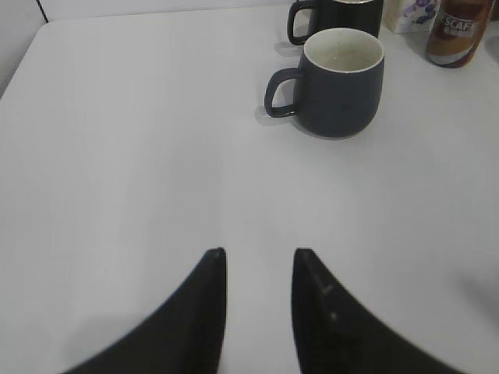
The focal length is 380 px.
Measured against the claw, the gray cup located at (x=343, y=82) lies right.
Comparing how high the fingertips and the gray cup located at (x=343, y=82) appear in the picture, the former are lower.
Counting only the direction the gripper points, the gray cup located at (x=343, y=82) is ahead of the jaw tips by 268 millimetres.
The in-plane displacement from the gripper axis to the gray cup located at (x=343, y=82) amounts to 83 millimetres right and 27 millimetres up.
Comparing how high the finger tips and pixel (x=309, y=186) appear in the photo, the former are lower.
